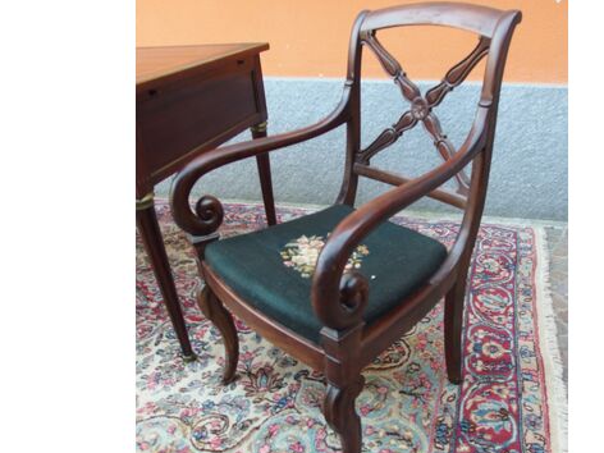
Q1. If I'm looking through this camera, how far away is the wooden desk?
A1. 4.5 feet.

Q2. Compute the depth of the chair backrest in camera coordinates.
A2. Its depth is about 4.1 feet.

Q3. What is the depth value of the green fabric?
A3. Looks like 3.5 feet.

Q4. Tell me how far into the scene the armrest support located at (365, 219) sits, measured from the camera.
A4. Somewhere near 2.9 feet.

Q5. distance between the wooden desk located at (191, 128) and the green fabric located at (294, 289)?
A5. roughly 1.8 feet

Q6. Tell me the distance between the camera and the point at (297, 239).
A6. The point at (297, 239) sits about 4.0 feet away.

Q7. Determine the distance from the chair backrest located at (420, 103) to the armrest support located at (365, 219).
A7. About 1.6 feet.

